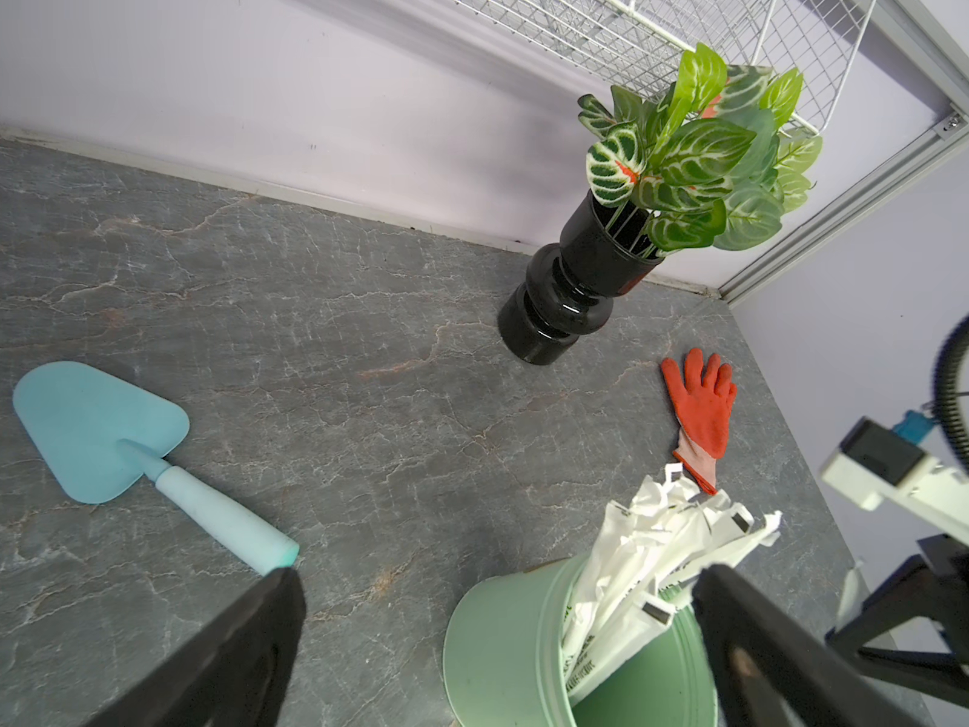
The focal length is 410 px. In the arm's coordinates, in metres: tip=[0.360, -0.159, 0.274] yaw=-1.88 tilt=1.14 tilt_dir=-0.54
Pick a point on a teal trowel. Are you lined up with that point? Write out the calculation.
Teal trowel: at (105, 430)
Spot straight below the gripper: (325, 641)
Gap right in the picture ≈ -0.169 m
Gap up in the picture ≈ 0.109 m
Picture right, in the arm's axes = (cos(yaw), sin(yaw)) = (cos(-1.88), sin(-1.88)) = (-0.304, -0.953)
Picture up, in the arm's axes = (-sin(yaw), cos(yaw)) = (0.953, -0.304)
Move = gap right × picture right + gap up × picture up = -0.169 × (-0.304, -0.953) + 0.109 × (0.953, -0.304) = (0.155, 0.128) m
Target = tip + move = (0.360, -0.159) + (0.155, 0.128) = (0.515, -0.031) m
Length of the move = √(0.155² + 0.128²) = 0.201 m
Lined up (within 0.02 m)? 0.201 ≥ 0.02, so no
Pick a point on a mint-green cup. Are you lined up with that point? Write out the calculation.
Mint-green cup: at (504, 632)
Spot straight below the gripper: (325, 641)
Gap right in the picture ≈ 0.087 m
Gap up in the picture ≈ 0.003 m
Picture right, in the arm's axes = (cos(yaw), sin(yaw)) = (cos(-1.88), sin(-1.88)) = (-0.304, -0.953)
Picture up, in the arm's axes = (-sin(yaw), cos(yaw)) = (0.953, -0.304)
Move = gap right × picture right + gap up × picture up = 0.087 × (-0.304, -0.953) + 0.003 × (0.953, -0.304) = (-0.024, -0.084) m
Target = tip + move = (0.360, -0.159) + (-0.024, -0.084) = (0.336, -0.243) m
Length of the move = √((-0.024)² + (-0.084)²) = 0.087 m
Lined up (within 0.02 m)? 0.087 ≥ 0.02, so no
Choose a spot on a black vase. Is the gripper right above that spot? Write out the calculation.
Black vase: at (581, 271)
Spot straight below the gripper: (325, 641)
Gap right in the picture ≈ 0.142 m
Gap up in the picture ≈ 0.264 m
Picture right, in the arm's axes = (cos(yaw), sin(yaw)) = (cos(-1.88), sin(-1.88)) = (-0.304, -0.953)
Picture up, in the arm's axes = (-sin(yaw), cos(yaw)) = (0.953, -0.304)
Move = gap right × picture right + gap up × picture up = 0.142 × (-0.304, -0.953) + 0.264 × (0.953, -0.304) = (0.208, -0.216) m
Target = tip + move = (0.360, -0.159) + (0.208, -0.216) = (0.568, -0.375) m
Length of the move = √(0.208² + (-0.216)²) = 0.300 m
Lined up (within 0.02 m)? 0.300 ≥ 0.02, so no
